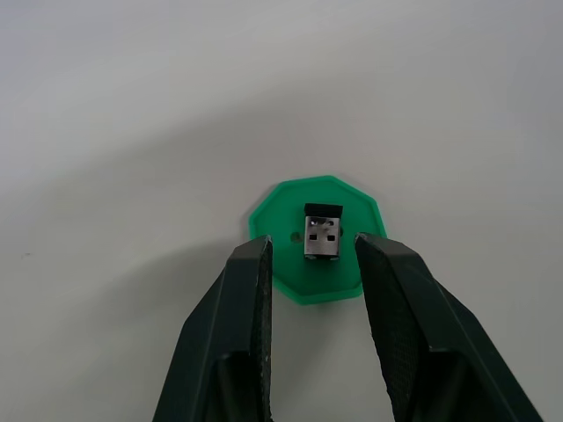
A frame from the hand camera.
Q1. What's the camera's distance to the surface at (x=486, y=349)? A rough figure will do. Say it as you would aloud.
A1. six centimetres

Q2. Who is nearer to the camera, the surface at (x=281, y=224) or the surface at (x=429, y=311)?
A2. the surface at (x=429, y=311)

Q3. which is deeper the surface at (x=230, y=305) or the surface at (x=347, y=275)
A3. the surface at (x=347, y=275)

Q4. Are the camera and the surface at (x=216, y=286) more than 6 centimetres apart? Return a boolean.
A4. true

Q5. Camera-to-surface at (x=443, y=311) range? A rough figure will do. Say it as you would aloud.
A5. six centimetres

